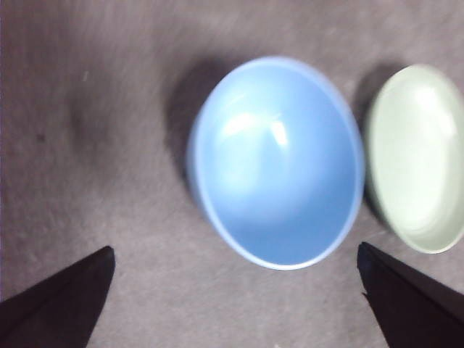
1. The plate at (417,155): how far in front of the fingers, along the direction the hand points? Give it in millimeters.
257
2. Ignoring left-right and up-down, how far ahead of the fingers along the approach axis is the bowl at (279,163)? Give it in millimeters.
150
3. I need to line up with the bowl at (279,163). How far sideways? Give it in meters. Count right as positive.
+0.033
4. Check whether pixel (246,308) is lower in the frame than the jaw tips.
yes
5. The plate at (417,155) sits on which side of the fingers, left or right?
right
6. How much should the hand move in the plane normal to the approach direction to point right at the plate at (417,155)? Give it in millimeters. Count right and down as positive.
[+204, +41]
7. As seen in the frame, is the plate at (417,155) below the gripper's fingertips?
no
